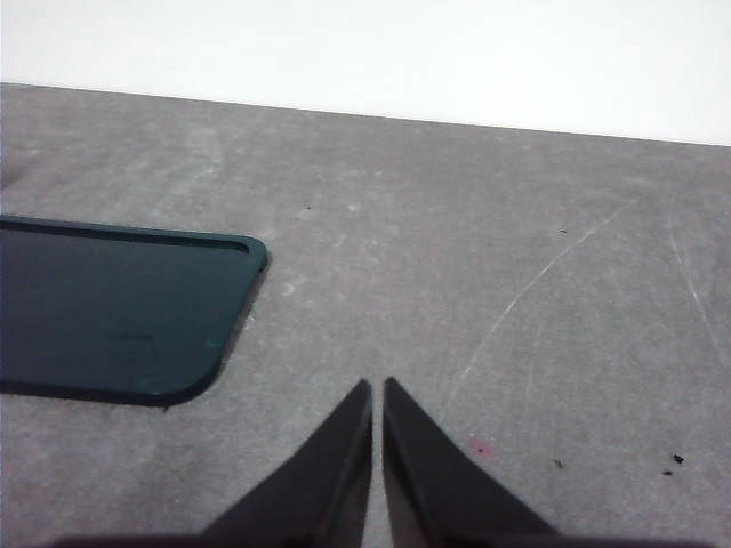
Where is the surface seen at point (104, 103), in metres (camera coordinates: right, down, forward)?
(-0.343, -0.215, 0.658)

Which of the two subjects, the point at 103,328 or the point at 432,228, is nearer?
the point at 103,328

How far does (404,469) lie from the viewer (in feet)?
0.29

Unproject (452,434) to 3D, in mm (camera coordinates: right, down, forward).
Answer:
(39, 81, 259)

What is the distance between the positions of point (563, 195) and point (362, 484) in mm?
472

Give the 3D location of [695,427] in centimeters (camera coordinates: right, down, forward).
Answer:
(16.9, 8.2, 27.3)

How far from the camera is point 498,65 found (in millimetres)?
640

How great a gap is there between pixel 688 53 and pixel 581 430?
0.56 metres

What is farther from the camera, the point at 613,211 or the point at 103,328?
the point at 613,211

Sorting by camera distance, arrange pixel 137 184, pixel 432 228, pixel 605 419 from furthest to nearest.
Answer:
pixel 137 184, pixel 432 228, pixel 605 419

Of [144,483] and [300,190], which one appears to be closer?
[144,483]

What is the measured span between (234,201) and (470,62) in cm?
36.2

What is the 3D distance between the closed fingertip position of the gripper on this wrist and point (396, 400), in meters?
0.02

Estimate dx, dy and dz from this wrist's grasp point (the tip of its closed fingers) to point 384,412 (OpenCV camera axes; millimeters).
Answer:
(1, 1, -12)

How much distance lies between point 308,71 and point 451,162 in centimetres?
23.5

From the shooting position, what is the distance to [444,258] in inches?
15.76

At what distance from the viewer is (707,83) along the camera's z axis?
2.070 ft

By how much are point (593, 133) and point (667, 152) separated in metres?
0.09

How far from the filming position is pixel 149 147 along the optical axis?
0.55m

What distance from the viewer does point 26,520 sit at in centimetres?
20.7

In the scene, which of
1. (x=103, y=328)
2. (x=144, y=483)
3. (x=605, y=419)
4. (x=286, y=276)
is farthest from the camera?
(x=286, y=276)

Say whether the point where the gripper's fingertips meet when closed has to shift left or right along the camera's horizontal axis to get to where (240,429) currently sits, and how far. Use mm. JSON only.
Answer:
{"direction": "left", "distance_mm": 66}

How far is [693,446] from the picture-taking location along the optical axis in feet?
0.86

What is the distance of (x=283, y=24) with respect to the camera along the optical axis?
0.63 meters

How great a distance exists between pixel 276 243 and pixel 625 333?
0.26 m

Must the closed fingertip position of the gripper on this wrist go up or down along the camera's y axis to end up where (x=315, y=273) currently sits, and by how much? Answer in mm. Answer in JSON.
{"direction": "up", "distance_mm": 29}

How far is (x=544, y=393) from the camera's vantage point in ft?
0.94
